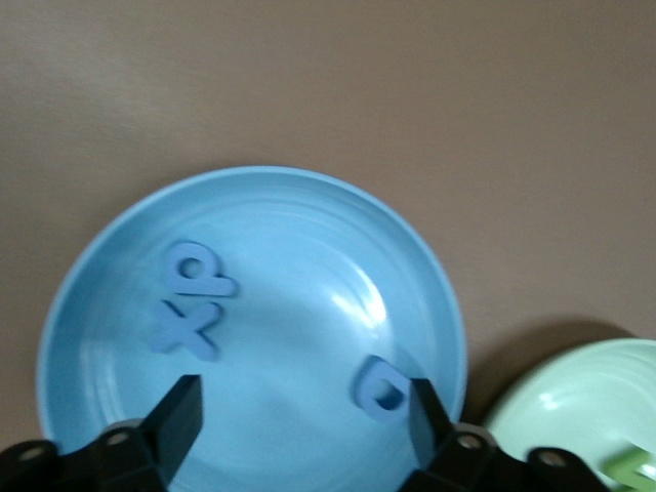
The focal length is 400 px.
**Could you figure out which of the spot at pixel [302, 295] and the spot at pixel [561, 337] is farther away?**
The spot at pixel [561, 337]

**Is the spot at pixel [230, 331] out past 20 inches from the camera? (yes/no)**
No

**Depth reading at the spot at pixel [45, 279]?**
7.5 inches

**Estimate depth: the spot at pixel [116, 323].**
7.4 inches

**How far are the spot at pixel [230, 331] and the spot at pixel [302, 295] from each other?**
1.6 inches

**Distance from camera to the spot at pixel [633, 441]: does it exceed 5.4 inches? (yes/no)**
Yes

